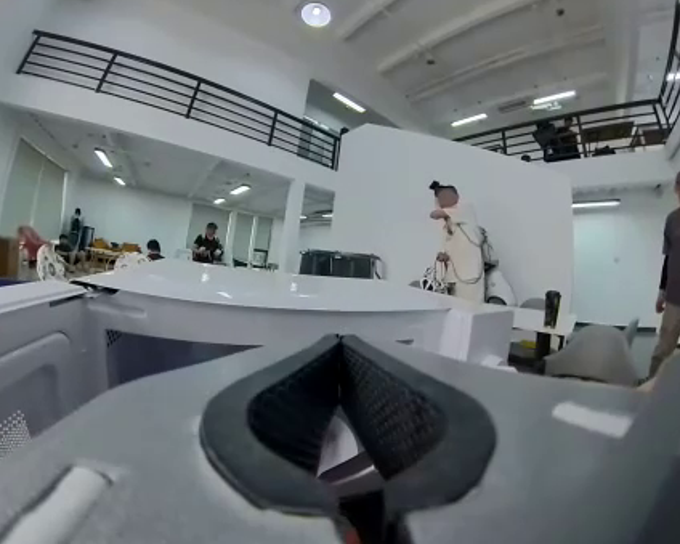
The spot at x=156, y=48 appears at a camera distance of 232 cm.
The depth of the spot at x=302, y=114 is 416 cm.
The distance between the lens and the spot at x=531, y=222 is 217 cm.
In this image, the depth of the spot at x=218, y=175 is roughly 428 cm.
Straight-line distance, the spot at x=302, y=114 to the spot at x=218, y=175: 210 cm.
